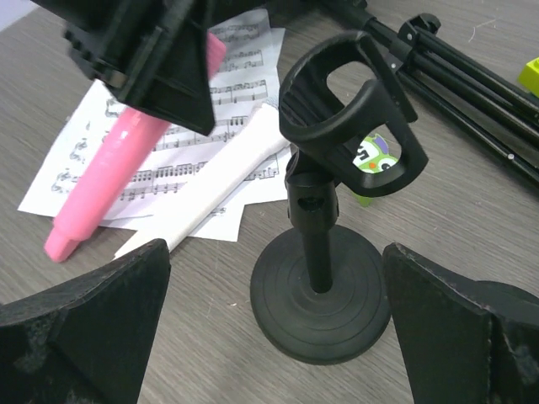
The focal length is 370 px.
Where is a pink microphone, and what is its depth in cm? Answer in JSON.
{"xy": [138, 130], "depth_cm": 27.2}
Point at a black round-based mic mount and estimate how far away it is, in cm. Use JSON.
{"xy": [319, 302], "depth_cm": 27.0}
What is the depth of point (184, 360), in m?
0.275
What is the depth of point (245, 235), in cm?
32.2
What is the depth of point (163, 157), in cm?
36.9
